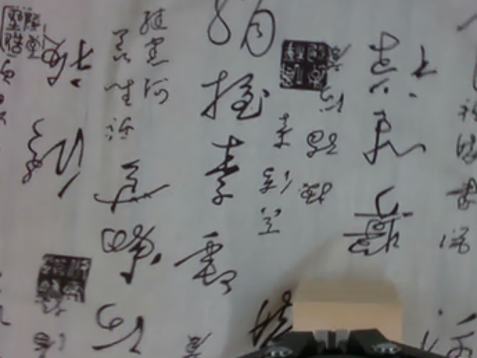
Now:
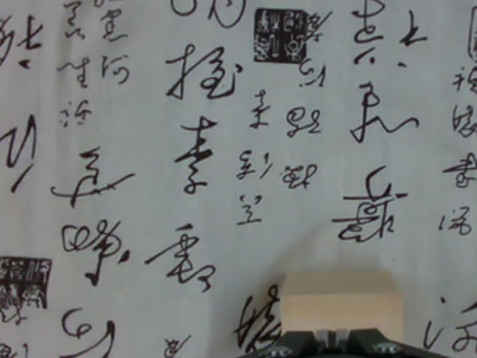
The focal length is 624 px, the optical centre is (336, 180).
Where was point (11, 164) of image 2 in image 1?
[60, 172]
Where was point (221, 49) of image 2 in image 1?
[250, 75]
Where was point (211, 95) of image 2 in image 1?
[240, 116]
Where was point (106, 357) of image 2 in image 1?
[134, 349]
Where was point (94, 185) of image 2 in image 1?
[133, 193]
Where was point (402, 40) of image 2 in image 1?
[414, 73]
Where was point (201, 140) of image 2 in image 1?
[229, 157]
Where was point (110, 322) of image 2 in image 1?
[139, 317]
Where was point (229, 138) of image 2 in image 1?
[254, 155]
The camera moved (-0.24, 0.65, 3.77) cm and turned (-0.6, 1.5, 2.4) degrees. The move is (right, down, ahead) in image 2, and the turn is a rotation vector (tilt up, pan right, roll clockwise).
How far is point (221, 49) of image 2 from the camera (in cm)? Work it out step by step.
In image 1: (250, 75)
Lens distortion: small
With the camera's turn undone = (250, 75) rotated by (0.6, -1.5, -2.4) degrees = (229, 72)
Shift in y = 72 - 49 = 23 px
Pixels from centre = 72 - 180 = -108 px
Depth = (focal length * move down - pixels from centre * move ahead) / shift = (624 * 0.65 - (-108) * 3.77) / 23 = (405.6 - (-407.16)) / 23 = 812.76 / 23 = 35.3 cm
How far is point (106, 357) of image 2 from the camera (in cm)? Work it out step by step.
In image 1: (134, 349)
Lens distortion: small
With the camera's turn undone = (134, 349) rotated by (0.6, -1.5, -2.4) degrees = (124, 352)
Shift in x = 124 - 106 = 18 px
Pixels from centre = 124 - 336 = -212 px
Depth = (focal length * move right - pixels from centre * move ahead) / shift = (624 * (-0.24) - (-212) * 3.77) / 18 = (-149.76 - (-799.24)) / 18 = 649.48 / 18 = 36.1 cm
